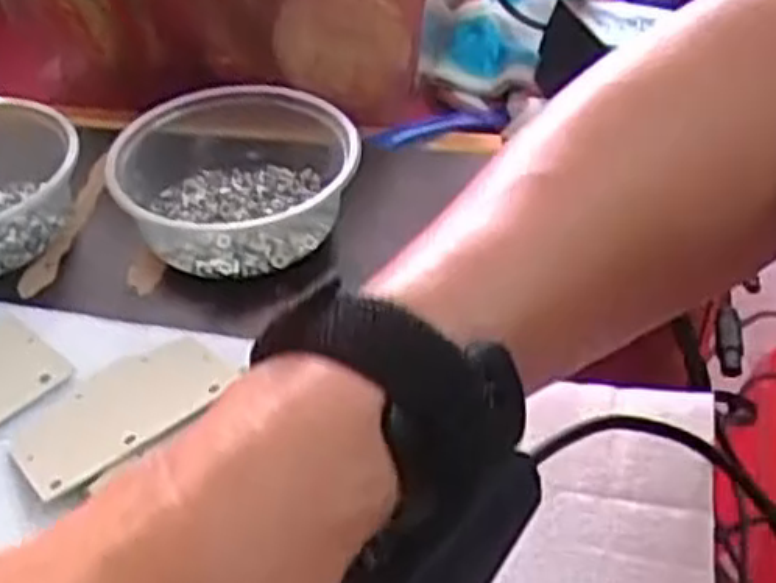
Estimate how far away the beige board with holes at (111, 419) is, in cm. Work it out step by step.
Endpoints: (19, 470), (213, 352)
Real size ≈ 8.6 cm
Apparent size = √((213 - 19)² + (470 - 352)²) = 227 px
Focal length ≈ 1030 px
Depth = focal length × real size / apparent size = 1030 × 8.6 / 227 = 39.0 cm
